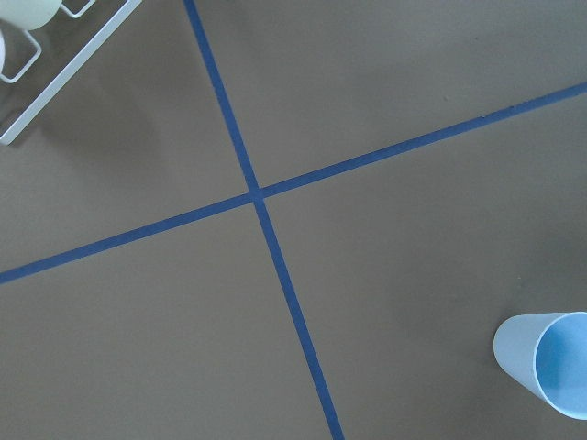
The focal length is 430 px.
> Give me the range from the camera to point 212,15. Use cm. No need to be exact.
42 cm.
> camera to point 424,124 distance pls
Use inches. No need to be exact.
16 in.
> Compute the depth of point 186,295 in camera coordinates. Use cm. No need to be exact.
39 cm.
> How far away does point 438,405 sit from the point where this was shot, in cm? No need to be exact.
38 cm.
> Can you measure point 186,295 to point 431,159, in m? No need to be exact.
0.26 m.
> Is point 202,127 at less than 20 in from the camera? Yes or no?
Yes.
